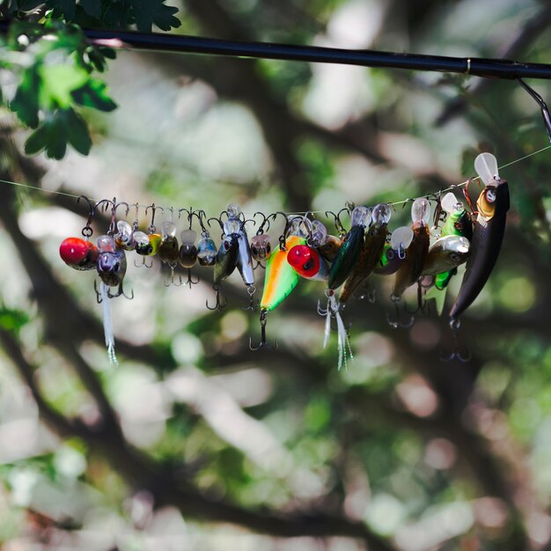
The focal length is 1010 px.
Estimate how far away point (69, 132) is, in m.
0.514
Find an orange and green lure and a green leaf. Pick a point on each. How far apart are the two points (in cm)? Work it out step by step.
Orange and green lure: at (280, 275), depth ≈ 57.4 cm
Green leaf: at (60, 135), depth ≈ 51.6 cm
Offset in the image plane ≈ 13.3 cm
Depth offset = 57.4 - 51.6 = 5.8 cm
Straight-line distance = √(offset in the image plane² + depth offset²) = √(13.3² + 5.8²) = 14.5 cm
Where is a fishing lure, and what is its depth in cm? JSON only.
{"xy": [483, 234], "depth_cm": 54.1}
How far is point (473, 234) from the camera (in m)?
0.552
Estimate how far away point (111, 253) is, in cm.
55.7
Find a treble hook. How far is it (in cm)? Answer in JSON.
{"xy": [262, 335], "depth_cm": 56.2}
